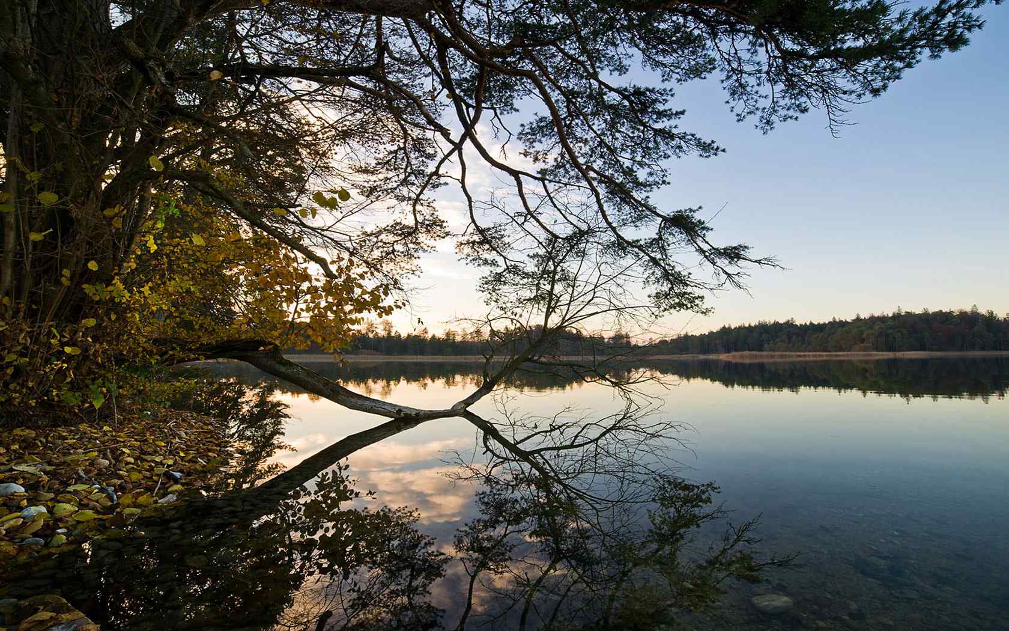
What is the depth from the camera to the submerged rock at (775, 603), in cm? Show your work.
Edges: (750, 602), (793, 602)
Real span parallel to the image plane ≈ 24.9 cm
Span in pixels = 793 - 750 = 43 px
Focal length ≈ 480 px
Depth = focal length × real span / span in pixels = 480 × 24.9 / 43 = 278.0 cm
